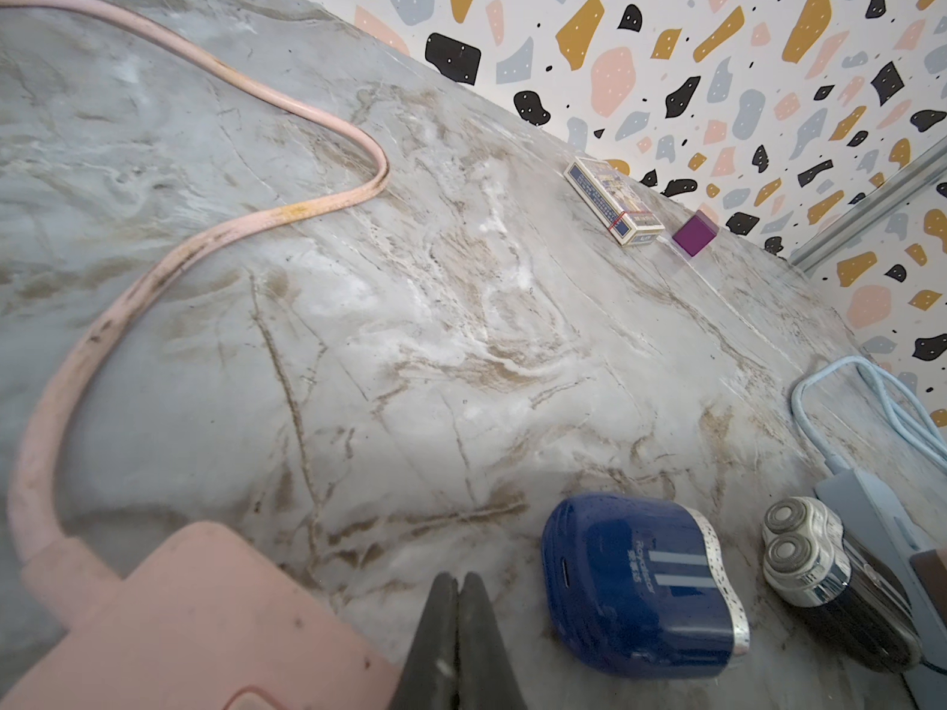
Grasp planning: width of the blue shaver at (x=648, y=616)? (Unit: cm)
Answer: Approximately 6.5 cm.
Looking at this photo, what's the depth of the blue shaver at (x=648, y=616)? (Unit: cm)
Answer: 12.2 cm or so.
